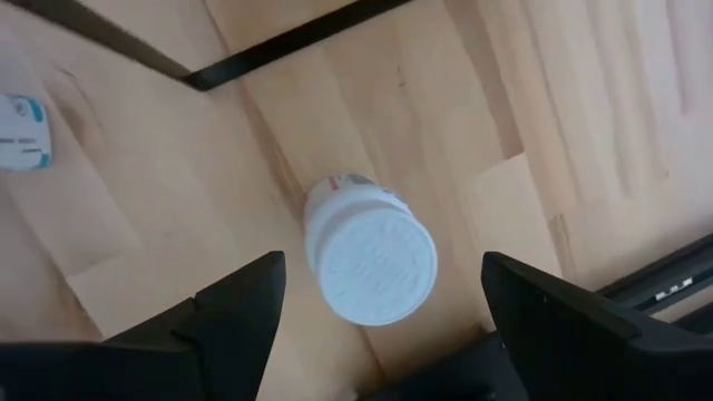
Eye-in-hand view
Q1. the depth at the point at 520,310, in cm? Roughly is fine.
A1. 9 cm from the camera.

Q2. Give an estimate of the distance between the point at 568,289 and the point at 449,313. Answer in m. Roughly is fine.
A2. approx 0.16 m

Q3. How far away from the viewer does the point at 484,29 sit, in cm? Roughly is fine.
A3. Approximately 20 cm.

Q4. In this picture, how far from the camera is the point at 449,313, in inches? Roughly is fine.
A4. Depth: 9 in.

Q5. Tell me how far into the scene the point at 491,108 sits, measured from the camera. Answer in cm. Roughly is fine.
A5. Depth: 21 cm.

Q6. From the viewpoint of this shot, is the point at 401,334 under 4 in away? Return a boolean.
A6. false

